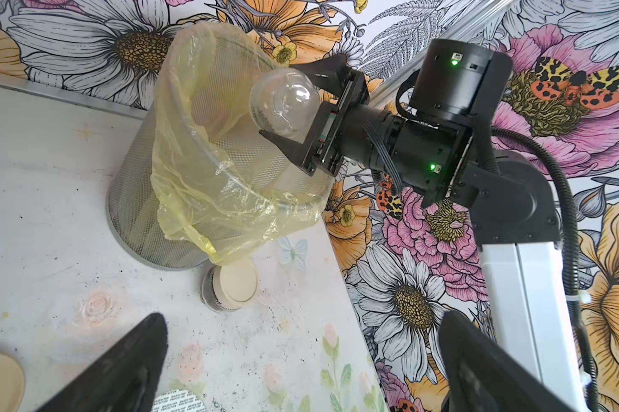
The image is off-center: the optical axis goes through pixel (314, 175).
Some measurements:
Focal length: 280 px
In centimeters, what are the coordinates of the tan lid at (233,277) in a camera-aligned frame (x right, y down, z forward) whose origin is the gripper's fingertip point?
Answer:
(-11.8, 10.9, 35.5)
